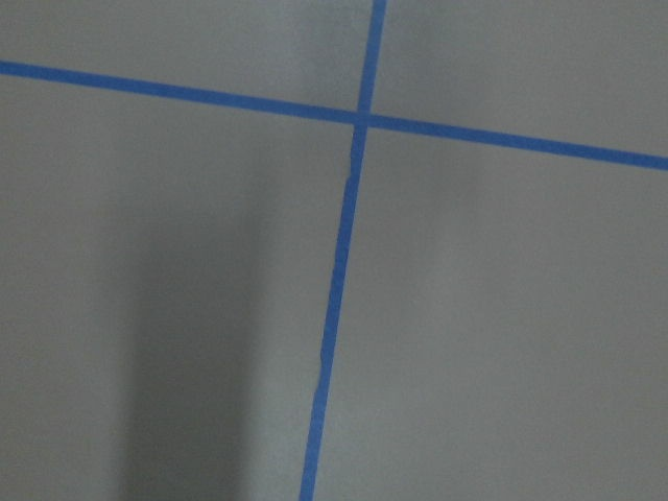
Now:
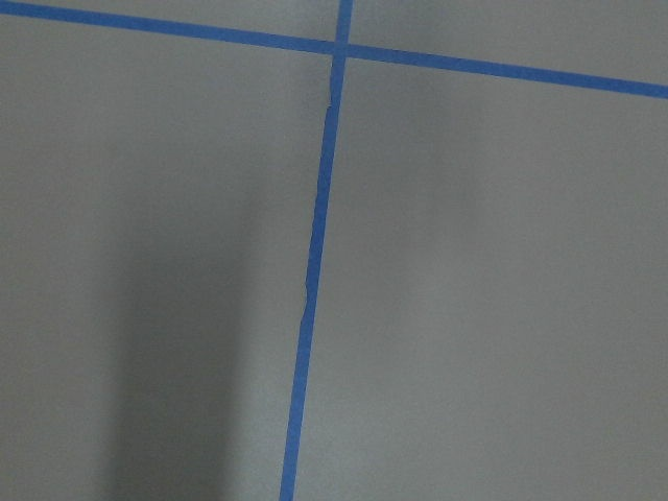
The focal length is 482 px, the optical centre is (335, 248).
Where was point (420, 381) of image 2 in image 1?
[437, 462]
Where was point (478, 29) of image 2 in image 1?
[503, 101]
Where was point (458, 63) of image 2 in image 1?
[482, 135]
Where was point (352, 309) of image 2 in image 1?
[369, 387]
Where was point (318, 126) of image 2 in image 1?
[338, 198]
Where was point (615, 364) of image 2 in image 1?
[636, 446]
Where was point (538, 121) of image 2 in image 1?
[562, 196]
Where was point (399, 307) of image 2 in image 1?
[417, 385]
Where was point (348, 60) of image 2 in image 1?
[370, 129]
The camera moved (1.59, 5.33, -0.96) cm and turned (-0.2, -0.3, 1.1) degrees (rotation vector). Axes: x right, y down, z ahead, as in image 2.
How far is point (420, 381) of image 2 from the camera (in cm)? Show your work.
In image 1: (437, 462)
Lens distortion: small
Without the rotation = (437, 462) rotated by (0.2, 0.3, -1.1) degrees = (444, 458)
Parallax in y = 458 - 381 = 77 px
Pixels from centre = 458 - 248 = 210 px
Depth = (focal length · move down - pixels from centre · move ahead) / parallax = (482 · 5.33 - 210 · (-0.96)) / 77 = (2569.06 - (-201.6)) / 77 = 2770.66 / 77 = 36.0 cm
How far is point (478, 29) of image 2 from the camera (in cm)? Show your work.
In image 1: (503, 101)
Lens distortion: small
Without the rotation = (503, 101) rotated by (0.2, 0.3, -1.1) degrees = (503, 96)
Parallax in y = 96 - 29 = 67 px
Pixels from centre = 96 - 248 = -152 px
Depth = (focal length · move down - pixels from centre · move ahead) / parallax = (482 · 5.33 - (-152) · (-0.96)) / 67 = (2569.06 - 145.92) / 67 = 2423.14 / 67 = 36.2 cm
